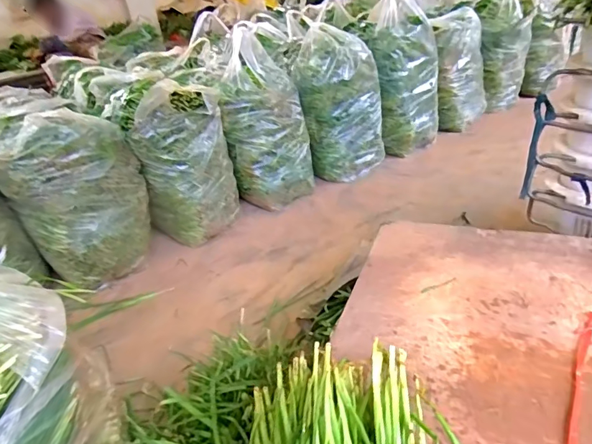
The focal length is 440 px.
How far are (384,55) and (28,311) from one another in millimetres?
1537

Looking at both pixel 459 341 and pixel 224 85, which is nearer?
pixel 459 341

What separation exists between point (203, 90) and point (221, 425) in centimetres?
96.1

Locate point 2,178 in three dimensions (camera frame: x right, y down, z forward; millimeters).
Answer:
(-809, -119, 1208)

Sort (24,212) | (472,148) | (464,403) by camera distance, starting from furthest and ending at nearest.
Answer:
(472,148) → (24,212) → (464,403)

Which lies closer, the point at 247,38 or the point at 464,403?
the point at 464,403

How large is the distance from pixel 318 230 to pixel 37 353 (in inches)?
41.16

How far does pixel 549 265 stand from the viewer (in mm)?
629

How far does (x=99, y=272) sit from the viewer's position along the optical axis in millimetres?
1304

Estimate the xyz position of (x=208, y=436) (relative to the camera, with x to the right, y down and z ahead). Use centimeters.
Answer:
(-13.9, 34.2, 69.7)

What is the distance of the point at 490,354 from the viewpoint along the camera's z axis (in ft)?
1.661

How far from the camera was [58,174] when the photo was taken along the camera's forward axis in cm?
117.7

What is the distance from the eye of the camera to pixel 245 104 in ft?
4.838

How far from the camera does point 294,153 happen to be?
1.574m

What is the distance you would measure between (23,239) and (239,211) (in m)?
0.670

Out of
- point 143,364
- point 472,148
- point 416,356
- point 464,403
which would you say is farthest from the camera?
point 472,148

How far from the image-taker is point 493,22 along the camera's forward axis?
79.80 inches

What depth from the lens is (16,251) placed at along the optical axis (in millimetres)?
1194

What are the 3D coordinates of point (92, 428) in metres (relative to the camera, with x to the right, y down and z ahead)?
(-0.274, 0.279, 0.590)

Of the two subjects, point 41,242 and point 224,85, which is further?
point 224,85

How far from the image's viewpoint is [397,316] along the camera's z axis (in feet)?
1.905

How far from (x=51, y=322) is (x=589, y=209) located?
864mm

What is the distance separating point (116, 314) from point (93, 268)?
0.501 feet
